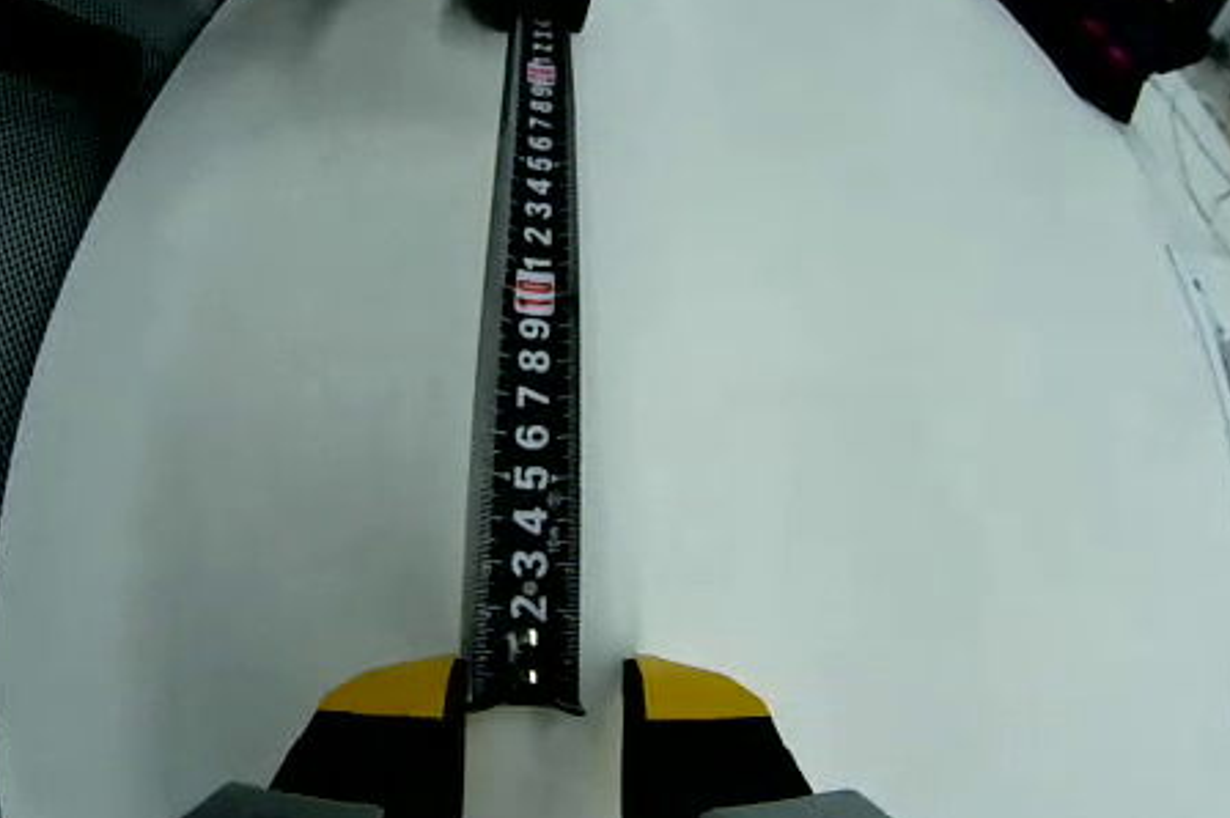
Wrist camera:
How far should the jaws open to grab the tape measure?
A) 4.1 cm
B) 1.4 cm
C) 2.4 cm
C
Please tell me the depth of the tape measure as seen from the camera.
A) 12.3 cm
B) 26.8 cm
A
